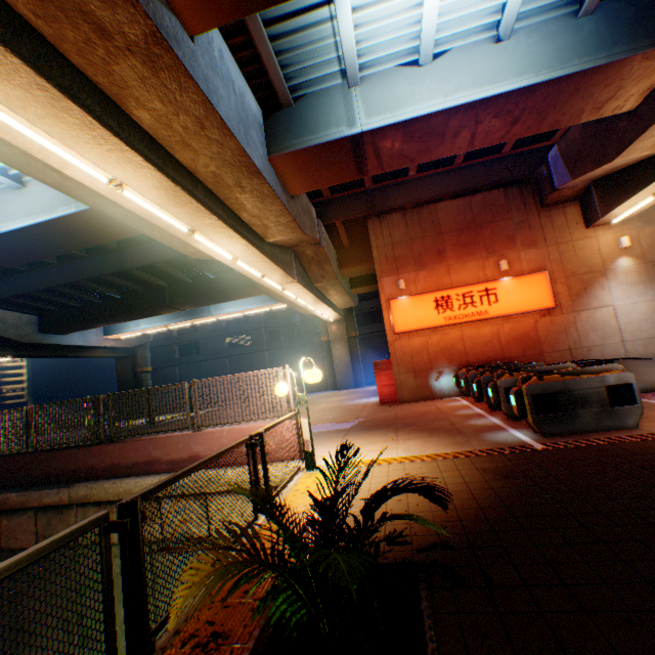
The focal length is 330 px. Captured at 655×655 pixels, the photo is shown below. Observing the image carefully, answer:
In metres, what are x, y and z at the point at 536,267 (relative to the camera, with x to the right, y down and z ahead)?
(9.04, -2.59, 14.14)

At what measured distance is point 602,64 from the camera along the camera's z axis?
285 inches

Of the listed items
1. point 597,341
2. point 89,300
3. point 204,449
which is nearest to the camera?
point 204,449

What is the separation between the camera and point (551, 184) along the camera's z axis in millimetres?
13523

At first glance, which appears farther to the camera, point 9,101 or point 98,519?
point 9,101

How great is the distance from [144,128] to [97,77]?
42.9 inches

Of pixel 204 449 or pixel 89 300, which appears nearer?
pixel 204 449

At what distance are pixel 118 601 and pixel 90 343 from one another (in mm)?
25095

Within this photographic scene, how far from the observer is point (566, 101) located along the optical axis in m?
8.19

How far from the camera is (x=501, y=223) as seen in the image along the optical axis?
1459 centimetres

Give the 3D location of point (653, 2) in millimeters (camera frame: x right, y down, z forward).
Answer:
(7088, -7065, 7121)

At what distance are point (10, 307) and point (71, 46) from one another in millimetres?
24972

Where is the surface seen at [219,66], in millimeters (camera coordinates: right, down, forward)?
(-2100, -5087, 6371)

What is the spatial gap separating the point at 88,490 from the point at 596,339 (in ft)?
59.2

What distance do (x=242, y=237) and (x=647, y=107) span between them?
36.6 feet

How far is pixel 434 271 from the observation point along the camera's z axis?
15.0 meters

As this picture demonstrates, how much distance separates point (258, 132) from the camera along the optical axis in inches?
322

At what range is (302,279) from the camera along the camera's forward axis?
1628 centimetres

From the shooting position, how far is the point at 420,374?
14.7 meters

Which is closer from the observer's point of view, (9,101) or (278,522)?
(278,522)

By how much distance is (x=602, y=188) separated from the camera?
40.8 feet

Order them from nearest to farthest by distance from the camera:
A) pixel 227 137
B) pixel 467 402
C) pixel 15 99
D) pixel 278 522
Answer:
pixel 278 522
pixel 15 99
pixel 227 137
pixel 467 402

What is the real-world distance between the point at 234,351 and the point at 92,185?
1494 inches
